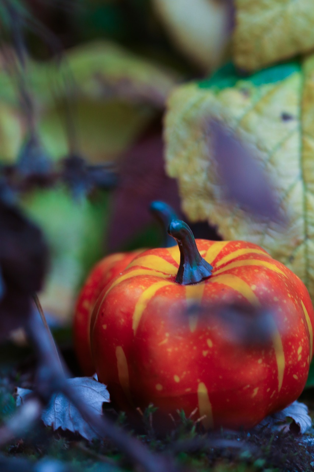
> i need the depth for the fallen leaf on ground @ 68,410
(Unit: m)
In camera coordinates, the fallen leaf on ground @ 68,410 has a depth of 0.207 metres.
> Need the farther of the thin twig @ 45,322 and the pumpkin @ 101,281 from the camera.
Of the thin twig @ 45,322 and the pumpkin @ 101,281, the one with the larger depth is the pumpkin.
